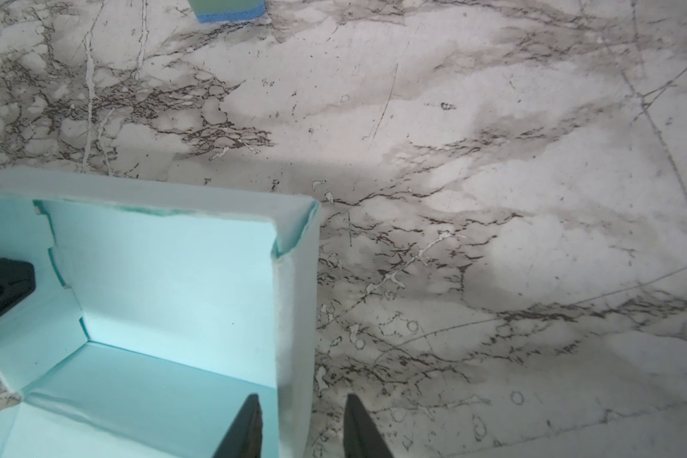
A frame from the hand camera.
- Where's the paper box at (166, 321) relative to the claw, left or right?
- I'd say left.
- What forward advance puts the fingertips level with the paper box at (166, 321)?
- Roughly 5.4 centimetres.
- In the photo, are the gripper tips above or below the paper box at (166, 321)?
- In the photo, the gripper tips are below the paper box at (166, 321).
